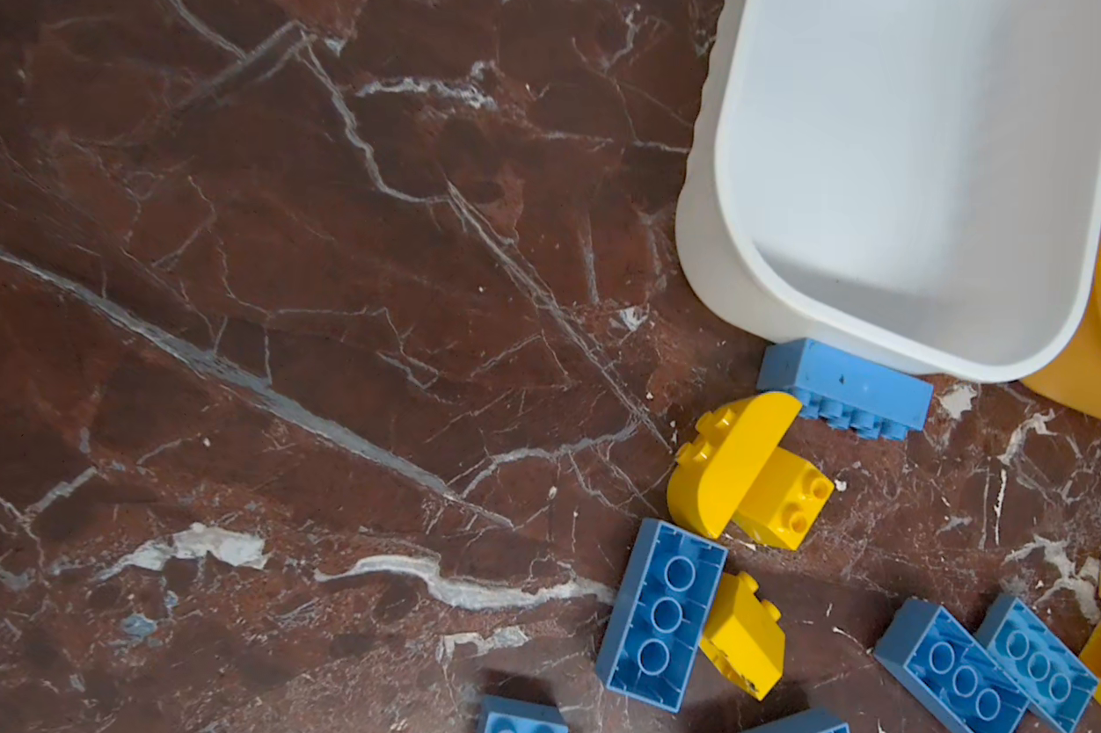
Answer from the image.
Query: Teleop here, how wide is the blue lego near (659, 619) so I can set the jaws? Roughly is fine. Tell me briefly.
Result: About 0.04 m, judging by the image.
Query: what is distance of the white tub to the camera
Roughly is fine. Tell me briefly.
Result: Maybe 0.29 m.
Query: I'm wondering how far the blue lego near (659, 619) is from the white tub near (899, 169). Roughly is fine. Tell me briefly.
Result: Straight line: 0.23 m.
